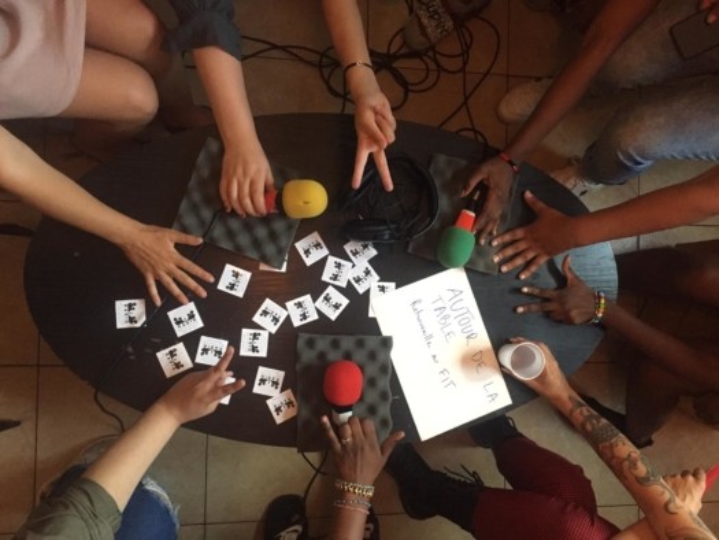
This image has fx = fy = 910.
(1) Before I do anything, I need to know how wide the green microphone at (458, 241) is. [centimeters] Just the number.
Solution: 6.6
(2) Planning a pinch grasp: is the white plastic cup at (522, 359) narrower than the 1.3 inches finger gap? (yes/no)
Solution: no
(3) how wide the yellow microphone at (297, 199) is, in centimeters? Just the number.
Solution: 7.0
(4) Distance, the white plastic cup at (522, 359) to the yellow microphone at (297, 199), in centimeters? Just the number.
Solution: 52.7
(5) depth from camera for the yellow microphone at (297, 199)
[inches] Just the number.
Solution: 65.0
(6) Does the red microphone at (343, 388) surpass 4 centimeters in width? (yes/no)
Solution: yes
